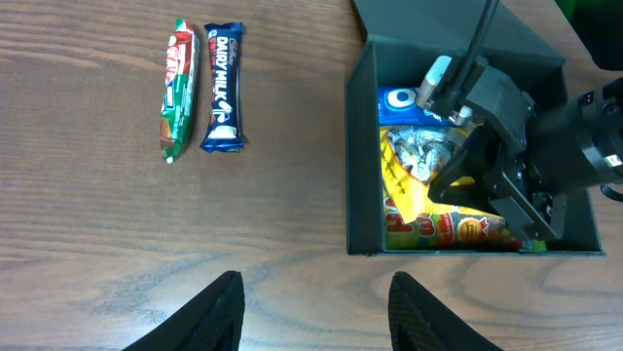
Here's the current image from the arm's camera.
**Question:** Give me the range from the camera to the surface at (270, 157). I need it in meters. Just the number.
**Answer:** 0.312

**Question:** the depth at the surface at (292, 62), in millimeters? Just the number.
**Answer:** 342

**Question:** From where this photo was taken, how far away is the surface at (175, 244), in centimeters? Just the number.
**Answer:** 27.9

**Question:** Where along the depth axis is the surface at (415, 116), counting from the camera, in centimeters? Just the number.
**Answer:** 30.1

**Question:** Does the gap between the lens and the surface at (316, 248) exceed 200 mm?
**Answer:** Yes.

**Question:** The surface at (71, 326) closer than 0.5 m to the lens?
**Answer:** Yes.

